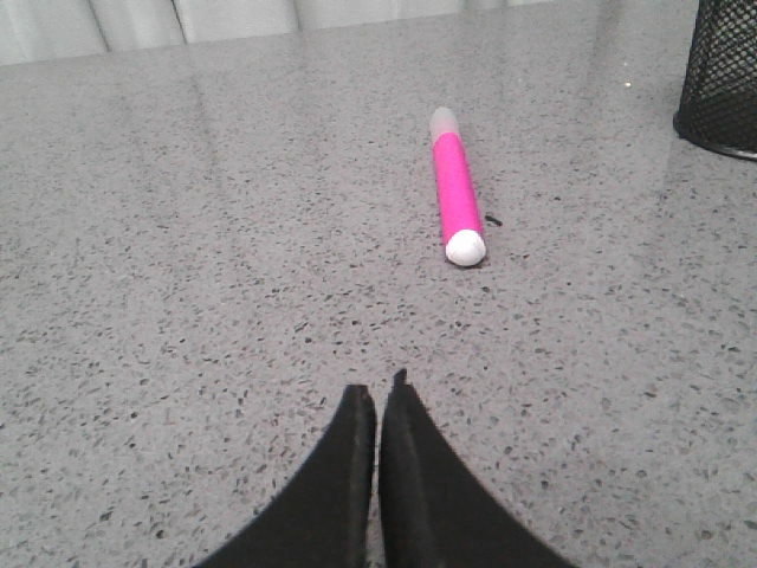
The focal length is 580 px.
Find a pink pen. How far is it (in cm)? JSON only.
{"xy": [455, 187], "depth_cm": 25.8}
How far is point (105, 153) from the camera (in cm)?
37.2
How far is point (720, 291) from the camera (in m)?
0.201
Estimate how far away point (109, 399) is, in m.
0.192
